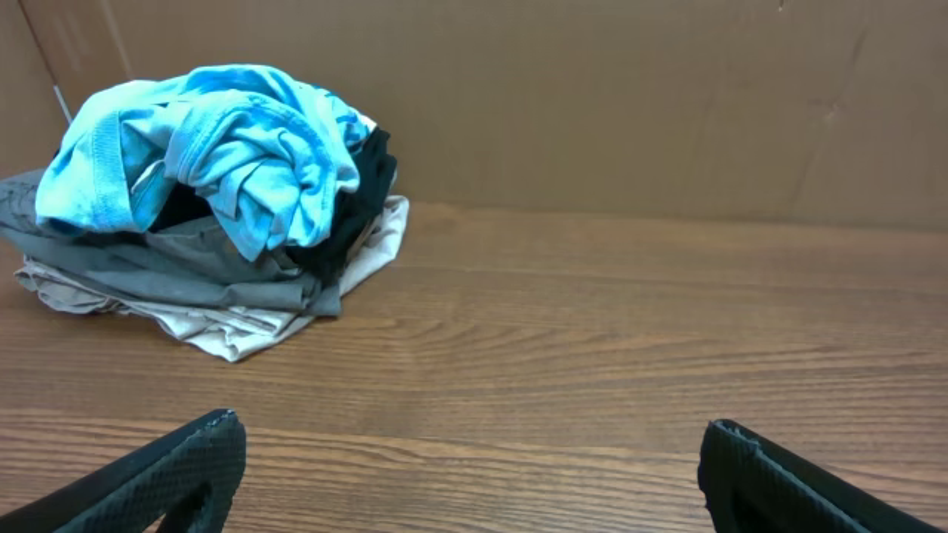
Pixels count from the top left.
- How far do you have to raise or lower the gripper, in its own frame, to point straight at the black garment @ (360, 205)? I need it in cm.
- 6.0 cm down
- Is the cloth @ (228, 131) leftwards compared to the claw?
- yes
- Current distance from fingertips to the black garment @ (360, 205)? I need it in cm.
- 33.9 cm
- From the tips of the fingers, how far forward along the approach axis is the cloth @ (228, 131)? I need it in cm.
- 25.7 cm
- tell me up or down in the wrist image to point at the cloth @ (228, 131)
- up
